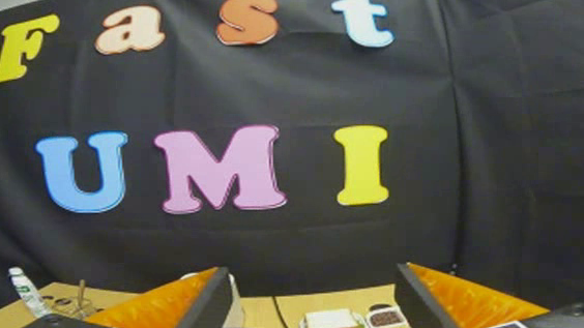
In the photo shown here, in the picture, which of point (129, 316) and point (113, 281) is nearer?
point (129, 316)

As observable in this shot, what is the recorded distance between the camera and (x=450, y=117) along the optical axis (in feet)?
3.184

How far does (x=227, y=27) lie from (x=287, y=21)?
19.0cm

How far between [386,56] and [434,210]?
0.613m

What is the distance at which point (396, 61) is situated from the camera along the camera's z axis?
943 millimetres

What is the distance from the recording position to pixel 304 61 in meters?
0.908

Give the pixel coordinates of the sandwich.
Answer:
[332, 326]

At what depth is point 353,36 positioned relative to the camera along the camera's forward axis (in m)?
0.918

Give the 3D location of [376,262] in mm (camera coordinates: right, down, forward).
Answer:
(278, 372, 972)

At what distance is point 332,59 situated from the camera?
0.918m

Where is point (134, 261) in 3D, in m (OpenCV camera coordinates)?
(-0.518, 0.357, 0.873)

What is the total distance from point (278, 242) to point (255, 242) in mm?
68

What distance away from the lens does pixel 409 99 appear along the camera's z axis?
0.950m

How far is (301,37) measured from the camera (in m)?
0.903

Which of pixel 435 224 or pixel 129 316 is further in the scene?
pixel 435 224

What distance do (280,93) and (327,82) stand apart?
0.495 ft

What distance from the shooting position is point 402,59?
3.101 ft

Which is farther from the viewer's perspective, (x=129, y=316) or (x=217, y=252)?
(x=217, y=252)
